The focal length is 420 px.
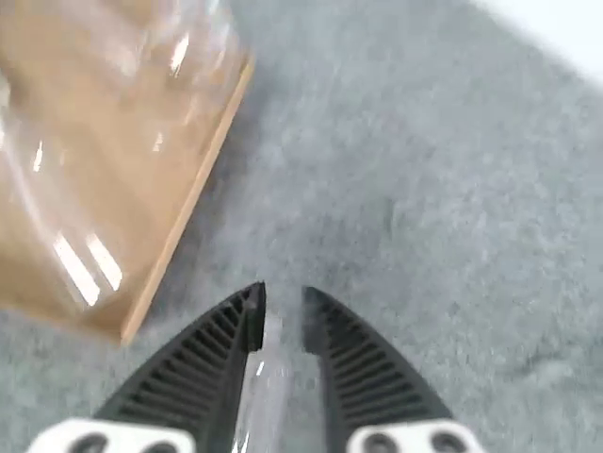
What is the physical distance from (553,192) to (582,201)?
0.035 meters

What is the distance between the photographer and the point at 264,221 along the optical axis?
277mm

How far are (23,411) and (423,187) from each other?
28.5cm

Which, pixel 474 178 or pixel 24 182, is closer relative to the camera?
pixel 24 182

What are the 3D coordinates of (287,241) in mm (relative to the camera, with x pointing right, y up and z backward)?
(-15, -9, -280)

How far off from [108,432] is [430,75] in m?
0.345

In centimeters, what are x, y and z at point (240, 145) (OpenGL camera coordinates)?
(-4.6, 5.4, -28.2)

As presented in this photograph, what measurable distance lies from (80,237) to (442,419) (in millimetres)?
219

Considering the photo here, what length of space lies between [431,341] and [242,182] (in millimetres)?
172

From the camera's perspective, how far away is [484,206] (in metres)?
0.343

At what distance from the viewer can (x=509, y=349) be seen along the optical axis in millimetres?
325

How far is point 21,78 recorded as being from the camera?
240mm

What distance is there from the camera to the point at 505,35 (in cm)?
38.7

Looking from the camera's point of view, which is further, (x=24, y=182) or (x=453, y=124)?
(x=453, y=124)

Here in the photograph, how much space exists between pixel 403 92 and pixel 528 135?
0.416 feet

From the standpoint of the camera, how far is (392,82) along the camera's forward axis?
1.098 ft

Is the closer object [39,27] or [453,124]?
[39,27]

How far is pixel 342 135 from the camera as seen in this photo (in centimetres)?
31.0

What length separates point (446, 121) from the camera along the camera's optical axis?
1.135 feet

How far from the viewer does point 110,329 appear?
0.757ft

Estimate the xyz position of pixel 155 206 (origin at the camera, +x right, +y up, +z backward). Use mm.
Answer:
(-92, 13, -253)
